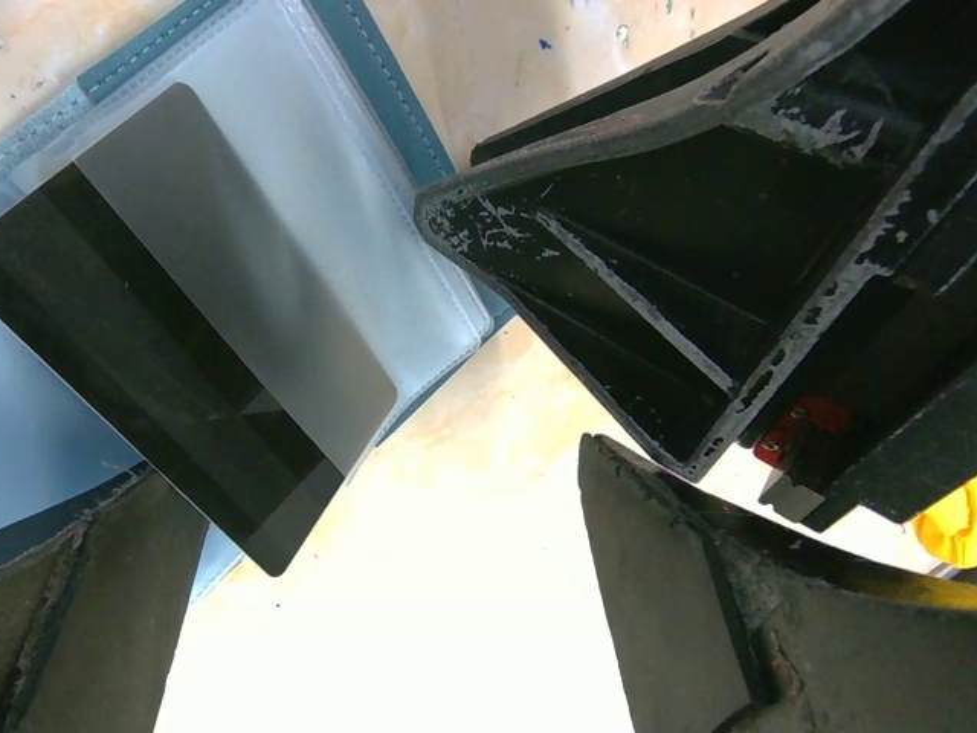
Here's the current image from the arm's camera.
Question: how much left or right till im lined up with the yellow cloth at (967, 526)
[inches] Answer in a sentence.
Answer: The lateral shift required before the jaws line up with the yellow cloth at (967, 526) is 8.9 in right.

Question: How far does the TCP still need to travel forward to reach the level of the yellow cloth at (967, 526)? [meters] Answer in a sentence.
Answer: The yellow cloth at (967, 526) lies ahead of the gripper tips, along the gripper axis, by 0.036 m.

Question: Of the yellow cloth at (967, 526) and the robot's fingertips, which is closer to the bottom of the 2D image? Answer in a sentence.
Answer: The yellow cloth at (967, 526) is nearer the bottom of the 2D image than the robot's fingertips.

